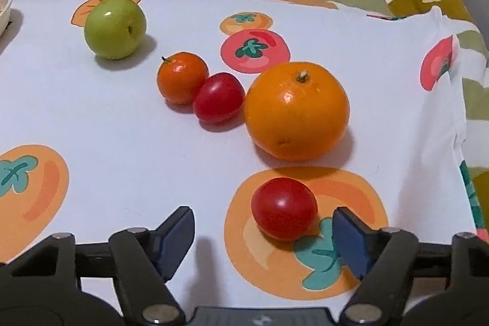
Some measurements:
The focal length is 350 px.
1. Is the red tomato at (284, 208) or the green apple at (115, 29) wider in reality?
green apple
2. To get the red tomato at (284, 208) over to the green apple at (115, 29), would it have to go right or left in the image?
left
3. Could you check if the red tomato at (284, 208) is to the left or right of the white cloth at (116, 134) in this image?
right
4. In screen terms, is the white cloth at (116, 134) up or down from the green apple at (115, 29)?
down
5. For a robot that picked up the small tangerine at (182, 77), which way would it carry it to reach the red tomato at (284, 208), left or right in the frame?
right
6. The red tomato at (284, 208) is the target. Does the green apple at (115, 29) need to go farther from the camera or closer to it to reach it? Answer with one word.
closer
